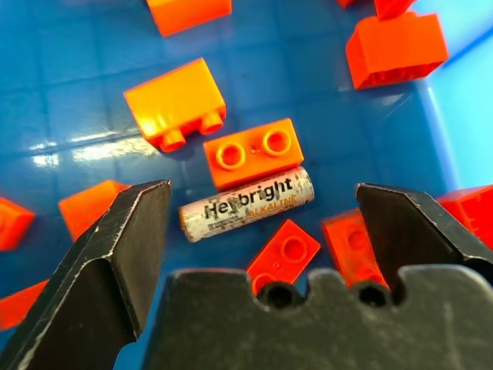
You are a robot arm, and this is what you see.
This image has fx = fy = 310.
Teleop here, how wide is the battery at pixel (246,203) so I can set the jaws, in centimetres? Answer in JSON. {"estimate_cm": 1.4}
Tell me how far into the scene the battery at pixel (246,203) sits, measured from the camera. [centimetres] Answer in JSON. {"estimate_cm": 10.9}
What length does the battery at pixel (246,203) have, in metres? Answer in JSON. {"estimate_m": 0.049}
